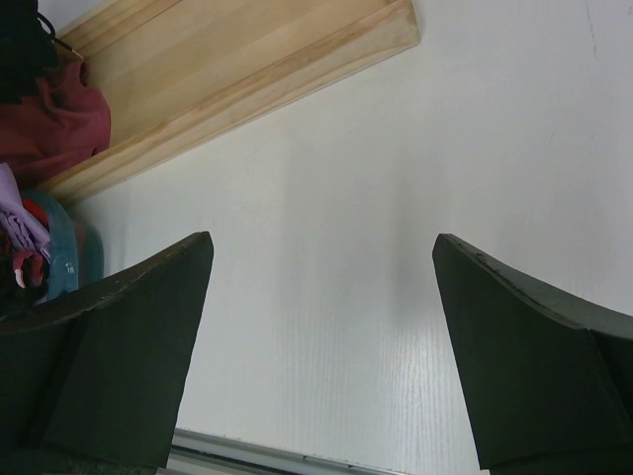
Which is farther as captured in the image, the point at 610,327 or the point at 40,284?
the point at 40,284

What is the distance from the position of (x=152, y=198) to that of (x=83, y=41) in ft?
0.884

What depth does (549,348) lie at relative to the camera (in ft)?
0.253

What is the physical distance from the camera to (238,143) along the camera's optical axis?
451 millimetres

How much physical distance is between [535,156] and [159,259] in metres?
0.321

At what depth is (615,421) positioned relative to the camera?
2.41 inches

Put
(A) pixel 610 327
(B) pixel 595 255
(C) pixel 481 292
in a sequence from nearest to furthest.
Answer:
(A) pixel 610 327 < (C) pixel 481 292 < (B) pixel 595 255

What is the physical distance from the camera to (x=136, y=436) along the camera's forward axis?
0.330ft

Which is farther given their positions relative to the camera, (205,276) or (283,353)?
(283,353)

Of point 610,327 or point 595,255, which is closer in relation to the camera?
point 610,327

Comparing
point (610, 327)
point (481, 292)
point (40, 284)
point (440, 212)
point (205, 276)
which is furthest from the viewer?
point (40, 284)

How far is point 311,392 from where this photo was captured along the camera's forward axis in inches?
14.37

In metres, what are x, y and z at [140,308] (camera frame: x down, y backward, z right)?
(0.017, -0.098, -0.046)

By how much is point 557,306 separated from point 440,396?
0.269m

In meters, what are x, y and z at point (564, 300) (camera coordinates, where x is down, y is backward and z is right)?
(0.014, -0.088, 0.056)

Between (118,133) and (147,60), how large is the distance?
0.109 metres

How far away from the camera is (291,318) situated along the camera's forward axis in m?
0.387

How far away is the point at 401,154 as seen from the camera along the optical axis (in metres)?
0.372

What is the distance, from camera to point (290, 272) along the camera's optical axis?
1.300ft

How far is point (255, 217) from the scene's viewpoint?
42.5cm

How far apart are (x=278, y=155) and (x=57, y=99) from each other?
37.4cm

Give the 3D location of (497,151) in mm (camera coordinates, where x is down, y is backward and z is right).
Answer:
(-77, -338, 155)

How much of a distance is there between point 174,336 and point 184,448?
1.176 feet
